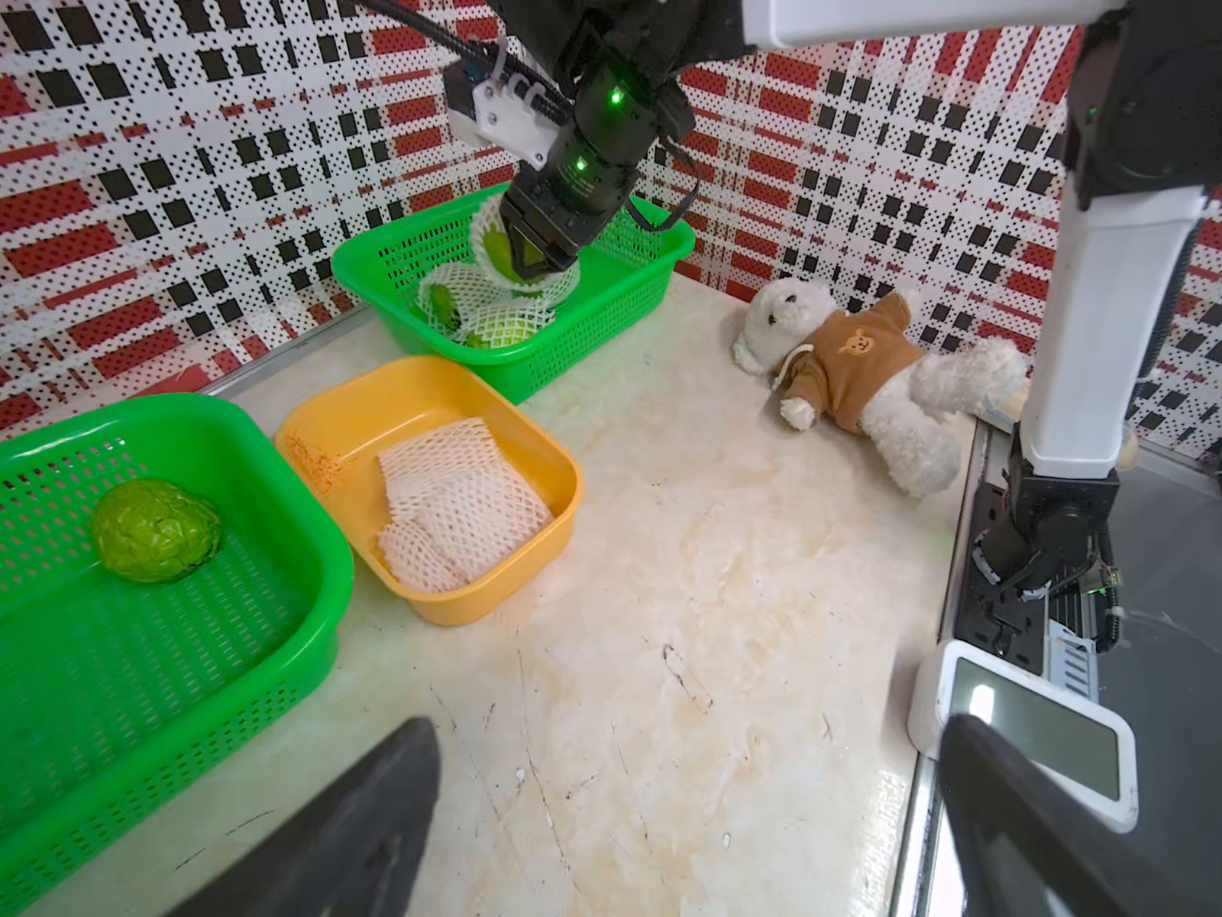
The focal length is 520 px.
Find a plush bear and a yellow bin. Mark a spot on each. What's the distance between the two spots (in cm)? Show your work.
Plush bear: at (845, 367), depth ~ 56.7 cm
Yellow bin: at (423, 393), depth ~ 51.5 cm
Difference in the image plane ~ 44.0 cm
Depth difference = 56.7 - 51.5 = 5.2 cm
Total distance = sqrt(difference in the image plane**2 + depth difference**2) = sqrt(44.0**2 + 5.2**2) = 44.3 cm
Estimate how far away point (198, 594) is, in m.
0.390
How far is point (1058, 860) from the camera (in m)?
0.066
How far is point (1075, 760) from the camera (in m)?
0.347
